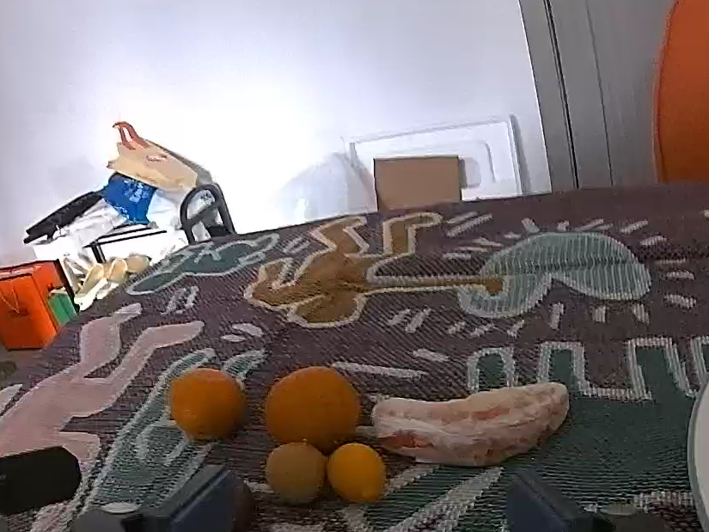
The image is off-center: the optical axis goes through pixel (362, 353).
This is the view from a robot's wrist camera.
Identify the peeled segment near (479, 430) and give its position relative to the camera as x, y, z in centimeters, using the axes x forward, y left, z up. (25.0, -4.5, -4.2)
